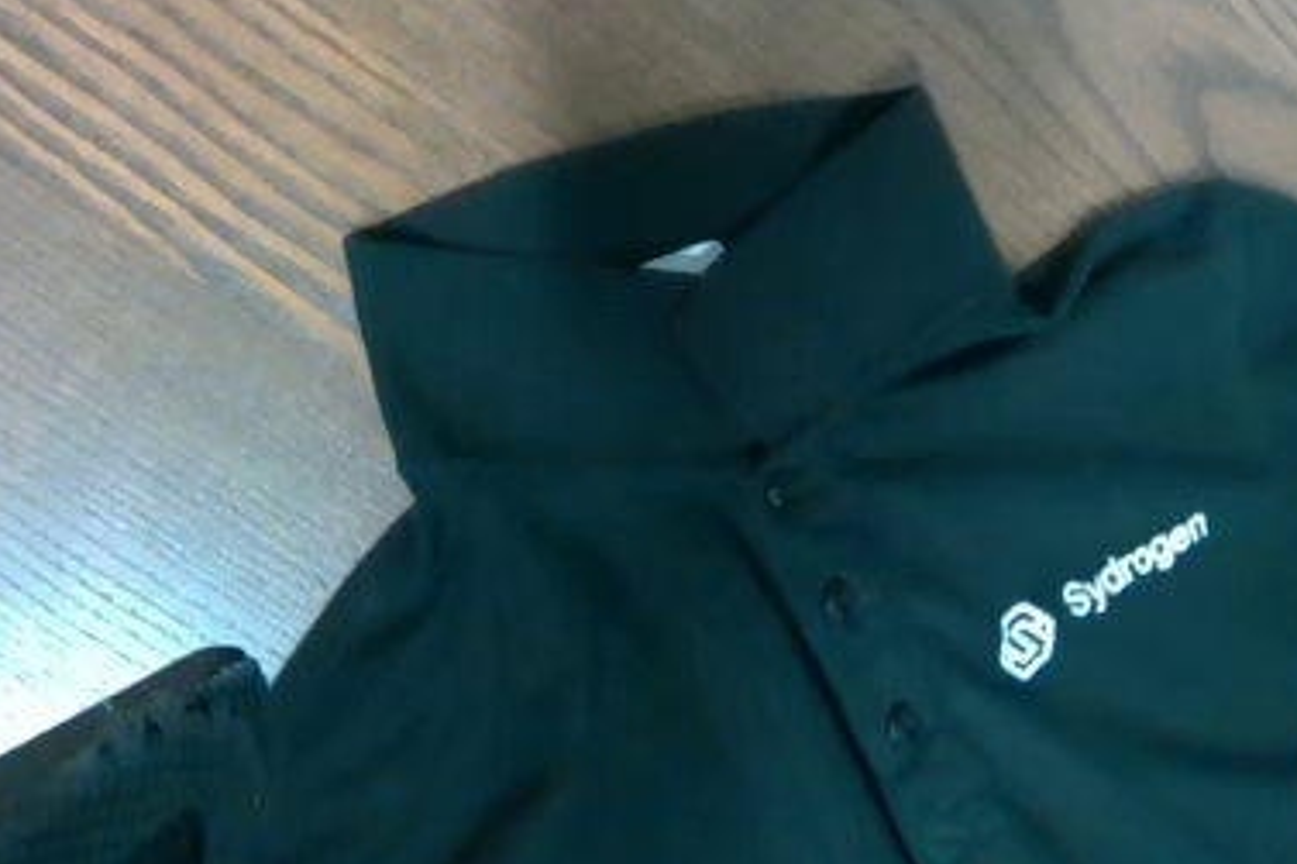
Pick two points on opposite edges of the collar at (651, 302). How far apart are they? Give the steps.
True size ~ 19.4 cm
Opposite edges: (380, 380), (976, 210)
Size in the image = sqrt((976 - 380)**2 + (380 - 210)**2) = 620 px
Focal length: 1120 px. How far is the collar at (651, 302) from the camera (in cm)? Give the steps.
Depth = focal length * true size / size in the image = 1120 * 19.4 / 620 = 35.0 cm
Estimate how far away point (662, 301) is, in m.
0.34
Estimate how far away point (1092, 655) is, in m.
0.38
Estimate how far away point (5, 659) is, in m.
0.28
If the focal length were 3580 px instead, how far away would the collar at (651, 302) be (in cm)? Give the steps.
Depth = focal length * true size / size in the image = 3580 * 19.4 / 620 = 112.0 cm
